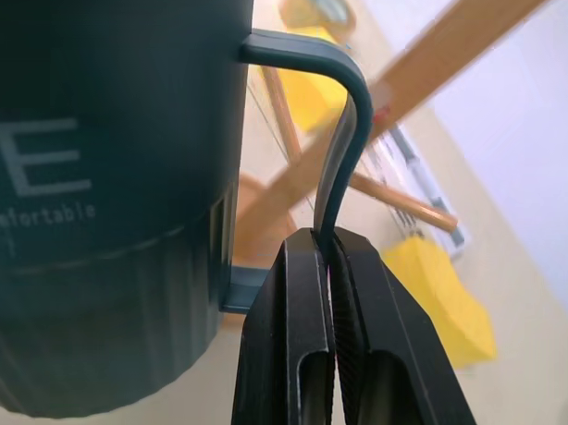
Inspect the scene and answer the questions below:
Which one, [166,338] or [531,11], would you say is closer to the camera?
[166,338]

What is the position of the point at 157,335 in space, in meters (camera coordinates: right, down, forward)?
(-0.029, 0.028, 0.083)

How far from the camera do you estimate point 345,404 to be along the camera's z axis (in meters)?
0.072

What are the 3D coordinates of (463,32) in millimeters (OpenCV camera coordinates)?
(66, -66, 133)

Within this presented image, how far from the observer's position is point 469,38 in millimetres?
134

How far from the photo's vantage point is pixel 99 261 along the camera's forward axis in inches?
2.84

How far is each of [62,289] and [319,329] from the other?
0.174 ft

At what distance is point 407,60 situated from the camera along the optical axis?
0.465ft

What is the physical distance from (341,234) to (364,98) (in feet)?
0.104

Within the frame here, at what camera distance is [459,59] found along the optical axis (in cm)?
14.0

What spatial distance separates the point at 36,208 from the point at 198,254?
0.118 feet

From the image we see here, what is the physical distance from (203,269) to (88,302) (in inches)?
1.06

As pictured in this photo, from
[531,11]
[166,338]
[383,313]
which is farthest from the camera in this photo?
[531,11]

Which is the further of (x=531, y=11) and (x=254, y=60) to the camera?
(x=531, y=11)

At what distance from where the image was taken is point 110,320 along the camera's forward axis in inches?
2.83

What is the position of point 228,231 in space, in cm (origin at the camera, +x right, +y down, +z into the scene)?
(-1.5, 0.5, 10.0)

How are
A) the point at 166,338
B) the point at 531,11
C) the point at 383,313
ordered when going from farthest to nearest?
the point at 531,11, the point at 166,338, the point at 383,313

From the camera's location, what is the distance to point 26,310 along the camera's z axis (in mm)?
65

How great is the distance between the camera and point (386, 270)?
0.075 meters

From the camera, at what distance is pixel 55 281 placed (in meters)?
0.072

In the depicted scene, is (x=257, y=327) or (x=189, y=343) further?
(x=189, y=343)

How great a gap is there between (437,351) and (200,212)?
5.4cm
